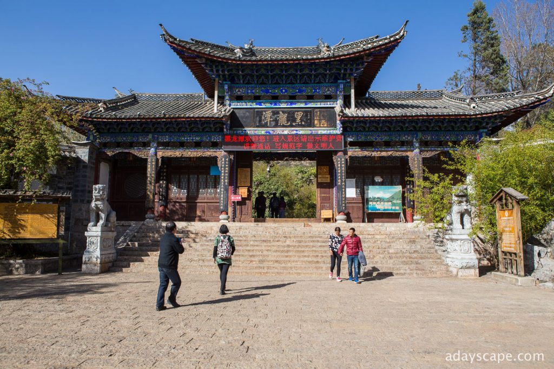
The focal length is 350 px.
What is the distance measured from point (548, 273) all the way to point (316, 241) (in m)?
5.66

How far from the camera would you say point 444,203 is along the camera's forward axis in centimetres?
1042

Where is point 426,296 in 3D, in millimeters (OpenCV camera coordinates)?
(2731, 2055, 6332)

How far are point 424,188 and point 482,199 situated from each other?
15.4ft

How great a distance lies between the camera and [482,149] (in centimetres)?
994

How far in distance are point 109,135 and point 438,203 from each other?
12321mm

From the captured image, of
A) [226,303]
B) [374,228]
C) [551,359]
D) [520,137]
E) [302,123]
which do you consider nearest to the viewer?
[551,359]

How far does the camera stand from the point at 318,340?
3887 mm

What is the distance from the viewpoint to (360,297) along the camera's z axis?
629 cm

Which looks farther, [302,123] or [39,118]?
[302,123]

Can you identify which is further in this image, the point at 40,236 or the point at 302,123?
the point at 302,123

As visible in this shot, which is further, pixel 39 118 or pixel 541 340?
pixel 39 118

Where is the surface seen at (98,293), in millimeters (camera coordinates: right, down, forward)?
(-3283, 2007, 6367)

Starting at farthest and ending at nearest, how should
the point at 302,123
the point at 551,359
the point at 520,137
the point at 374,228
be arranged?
the point at 302,123
the point at 374,228
the point at 520,137
the point at 551,359

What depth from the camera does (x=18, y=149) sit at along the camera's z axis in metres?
9.18

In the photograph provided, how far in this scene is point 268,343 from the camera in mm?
3746

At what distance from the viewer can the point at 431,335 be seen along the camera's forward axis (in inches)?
160

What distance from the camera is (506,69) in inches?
1011

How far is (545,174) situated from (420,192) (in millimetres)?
3362

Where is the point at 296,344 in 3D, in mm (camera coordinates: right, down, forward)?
(212, 1727, 3727)

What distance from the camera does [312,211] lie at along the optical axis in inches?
1197

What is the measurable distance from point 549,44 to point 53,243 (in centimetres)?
3115

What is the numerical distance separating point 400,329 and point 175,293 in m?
3.28
